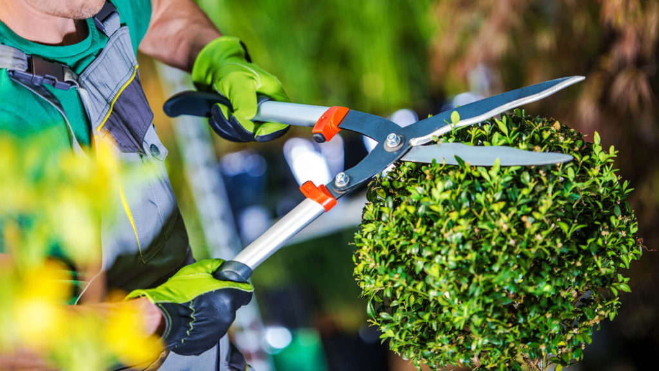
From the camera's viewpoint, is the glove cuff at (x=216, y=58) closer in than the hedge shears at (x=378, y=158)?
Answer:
nope
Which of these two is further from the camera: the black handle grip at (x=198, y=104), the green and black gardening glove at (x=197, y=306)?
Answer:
I'd go with the black handle grip.
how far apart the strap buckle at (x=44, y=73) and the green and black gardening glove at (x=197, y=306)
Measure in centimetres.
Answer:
About 31.5 centimetres.
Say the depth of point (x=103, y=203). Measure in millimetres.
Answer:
Around 882 millimetres.
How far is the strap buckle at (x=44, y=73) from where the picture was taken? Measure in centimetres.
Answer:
About 83.8 centimetres.
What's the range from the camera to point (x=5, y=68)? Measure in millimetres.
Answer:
About 812 millimetres.
